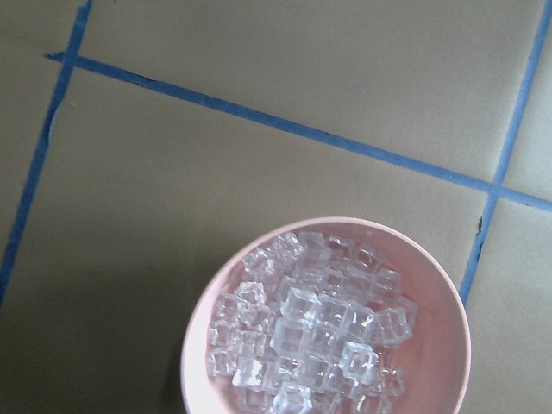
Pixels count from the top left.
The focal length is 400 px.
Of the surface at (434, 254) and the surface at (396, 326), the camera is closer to the surface at (396, 326).
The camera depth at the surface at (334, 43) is 361 millimeters.
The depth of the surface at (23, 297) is 342 millimeters.
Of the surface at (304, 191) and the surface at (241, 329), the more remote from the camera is the surface at (304, 191).
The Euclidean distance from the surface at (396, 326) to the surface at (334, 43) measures 251 millimeters.
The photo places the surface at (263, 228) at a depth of 361 millimeters.
